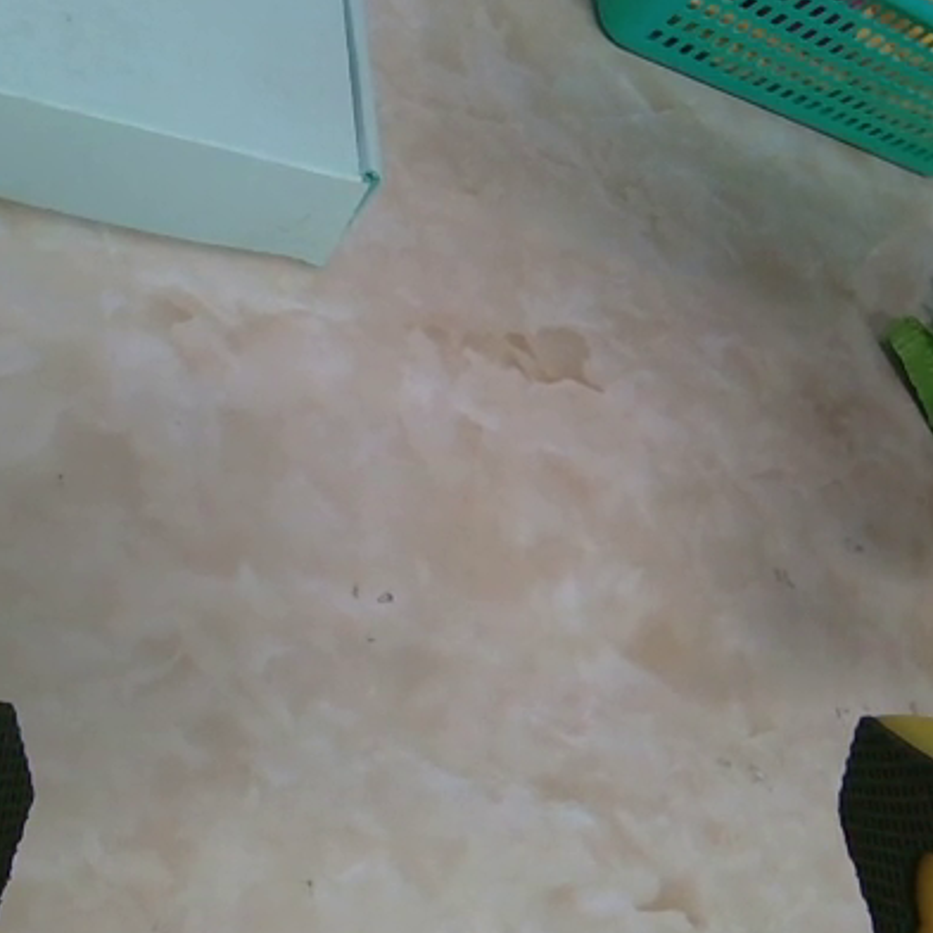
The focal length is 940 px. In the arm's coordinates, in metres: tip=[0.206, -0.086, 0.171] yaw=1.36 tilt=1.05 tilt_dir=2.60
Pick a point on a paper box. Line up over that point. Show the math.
Paper box: pixel (60, 39)
Going straight down, the gripper lands at: (91, 856)
Error right in the picture ≈ -0.054 m
Error up in the picture ≈ 0.202 m
Picture right, in the arm's axes = (cos(yaw), sin(yaw)) = (cos(1.36), sin(1.36)) = (0.209, 0.978)
Picture up, in the arm's axes = (-sin(yaw), cos(yaw)) = (-0.978, 0.209)
Move = error right · picture right + error up · picture up = -0.054 · (0.209, 0.978) + 0.202 · (-0.978, 0.209) = (-0.209, -0.011) m
Goal = tip + move = (0.206, -0.086) + (-0.209, -0.011) = (-0.003, -0.097) m
Distance to move = √((-0.209)² + (-0.011)²) = 0.209 m
Lined up before moving (within 0.02 m)? 0.209 ≥ 0.02, so no
